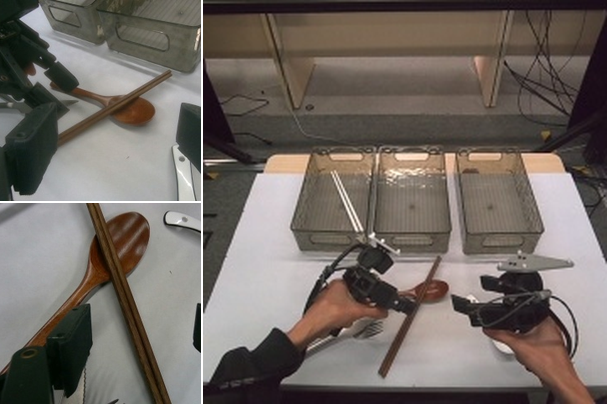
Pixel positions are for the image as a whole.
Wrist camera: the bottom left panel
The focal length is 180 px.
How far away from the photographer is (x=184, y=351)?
16.3 cm

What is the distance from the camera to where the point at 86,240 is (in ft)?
0.513

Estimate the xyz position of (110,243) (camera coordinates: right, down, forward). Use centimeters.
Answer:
(0.8, -4.7, 14.2)

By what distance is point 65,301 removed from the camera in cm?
13.6

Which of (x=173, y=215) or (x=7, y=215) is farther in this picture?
(x=173, y=215)

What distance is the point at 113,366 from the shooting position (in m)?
0.144

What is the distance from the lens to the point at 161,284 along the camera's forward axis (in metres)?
0.169

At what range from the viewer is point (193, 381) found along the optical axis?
16.0 cm

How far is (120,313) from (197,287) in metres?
0.093

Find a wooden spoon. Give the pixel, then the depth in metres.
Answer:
[119,240], 0.145 metres

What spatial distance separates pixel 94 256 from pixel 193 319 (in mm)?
115

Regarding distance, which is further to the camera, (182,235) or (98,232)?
(182,235)

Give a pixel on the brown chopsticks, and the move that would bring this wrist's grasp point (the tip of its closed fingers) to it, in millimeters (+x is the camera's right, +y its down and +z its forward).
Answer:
[119,282], offset (-12, -24, 32)

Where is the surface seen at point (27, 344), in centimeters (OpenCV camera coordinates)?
(-4.7, 2.7, 12.7)

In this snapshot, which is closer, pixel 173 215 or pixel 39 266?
pixel 39 266

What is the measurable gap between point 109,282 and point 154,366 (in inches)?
3.11

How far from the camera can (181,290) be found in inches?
6.85

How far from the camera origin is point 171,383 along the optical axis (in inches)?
6.06

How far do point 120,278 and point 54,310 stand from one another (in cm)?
5.4
